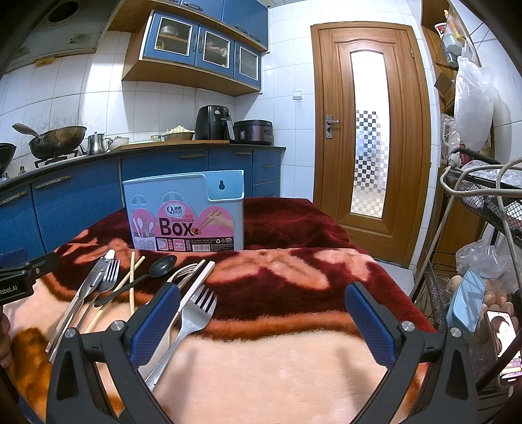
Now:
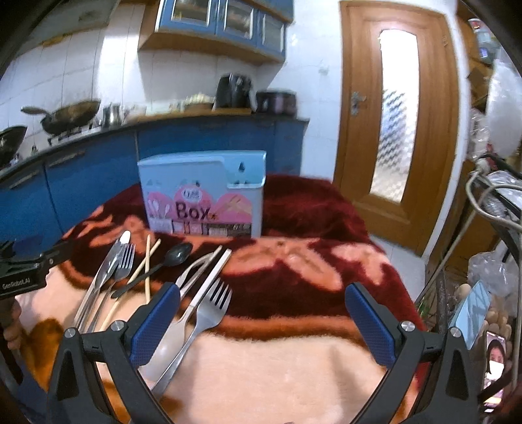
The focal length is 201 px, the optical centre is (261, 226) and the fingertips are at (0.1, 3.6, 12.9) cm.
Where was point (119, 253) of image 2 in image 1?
[103, 268]
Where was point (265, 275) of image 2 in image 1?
[249, 281]
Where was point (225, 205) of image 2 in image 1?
[208, 218]
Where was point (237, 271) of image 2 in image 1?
[221, 279]
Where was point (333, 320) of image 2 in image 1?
[324, 316]
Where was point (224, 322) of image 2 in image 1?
[210, 325]
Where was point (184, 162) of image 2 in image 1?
[167, 177]
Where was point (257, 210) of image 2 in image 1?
[238, 223]
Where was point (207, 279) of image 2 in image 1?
[193, 286]
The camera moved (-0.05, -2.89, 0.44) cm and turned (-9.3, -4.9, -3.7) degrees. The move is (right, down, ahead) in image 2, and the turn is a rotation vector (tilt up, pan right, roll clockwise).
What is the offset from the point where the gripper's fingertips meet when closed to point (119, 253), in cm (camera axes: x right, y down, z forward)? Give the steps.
In image 1: (103, 268)
Lens distortion: too large to triangulate
Estimated depth ≈ 21.8 cm
Right of the camera ≈ -19.1 cm
Down from the camera ≈ 3.6 cm
From the fingertips = (right, down, depth) - fingertips = (-19.1, 3.6, 21.8) - (0.1, 3.6, 12.9) = (-19.2, 0.0, 8.9) cm
Between the fingers? no
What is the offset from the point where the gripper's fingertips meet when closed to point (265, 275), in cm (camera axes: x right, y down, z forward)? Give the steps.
In image 1: (249, 281)
Lens distortion: small
Corrected for the turn = (249, 281) rotated by (9.3, 4.9, 3.7) degrees = (264, 247)
Disparity in y = 247 - 275 = -28 px
Pixels from centre = 247 - 226 = 21 px
Depth = (focal length × move down - pixels from centre × move ahead) / disparity = (201 × (-2.89) - 21 × 0.44) / (-28) = (-580.89 - 9.24) / (-28) = -590.13 / (-28) = 21.1 cm
Right of the camera = (x - centre x) × depth / focal length = (265 - 261) × 21.1 / 201 = 0.4 cm
Down from the camera = (y - centre y) × depth / focal length = (275 - 226) × 21.1 / 201 = 5.1 cm
From the fingertips = (right, down, depth) - fingertips = (0.4, 5.1, 21.1) - (0.1, 3.6, 12.9) = (0.3, 1.5, 8.2) cm
Between the fingers? no
